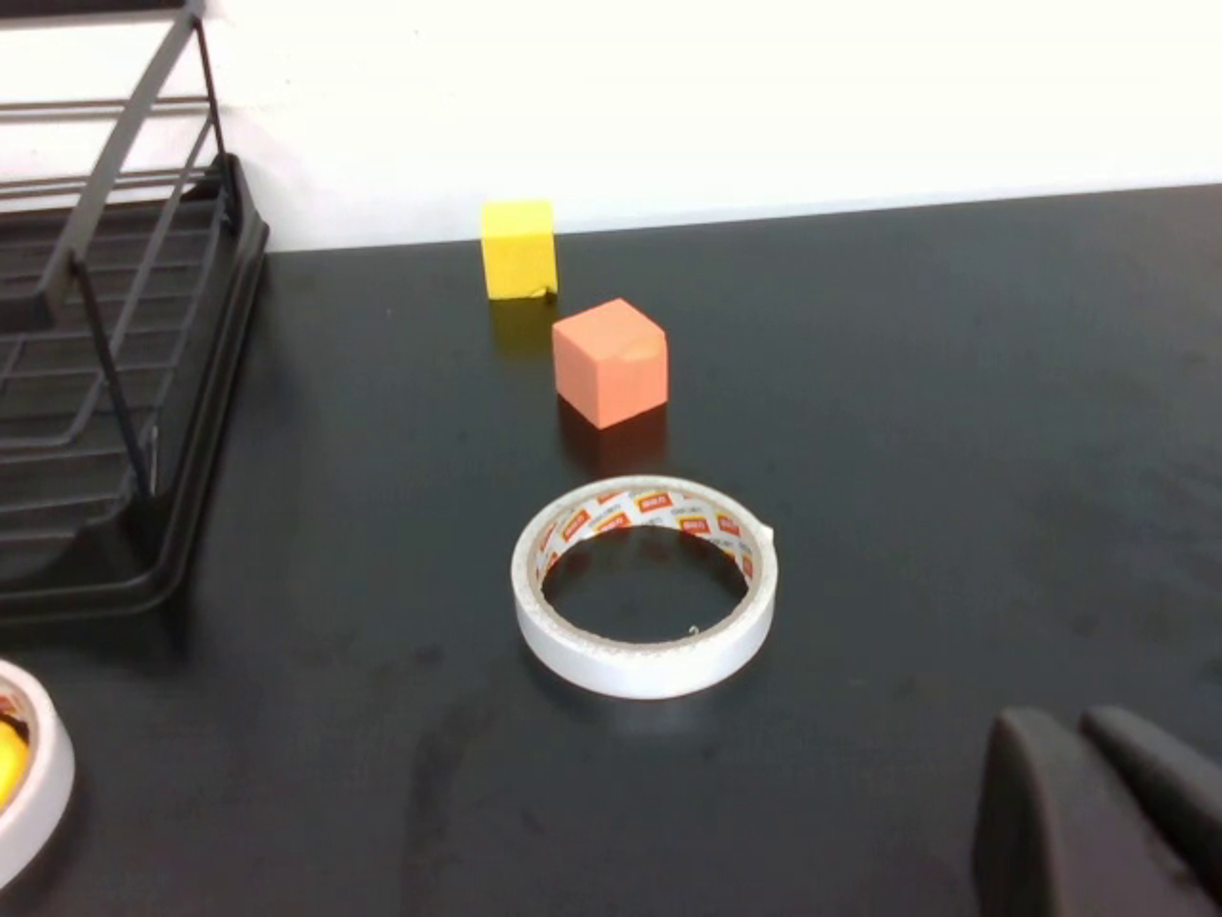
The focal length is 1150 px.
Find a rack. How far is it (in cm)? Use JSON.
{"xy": [90, 295], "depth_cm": 37.9}
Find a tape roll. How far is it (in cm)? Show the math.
Location: (608, 667)
Opposite edges: (512, 587), (776, 587)
Size in the image = 776 - 512 = 264 px
Physical size: about 8.9 cm
Distance = focal length * physical size / size in the image = 1150 * 8.9 / 264 = 38.8 cm
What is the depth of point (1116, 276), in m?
0.578
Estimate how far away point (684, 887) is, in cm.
32.8
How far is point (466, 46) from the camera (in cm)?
57.9
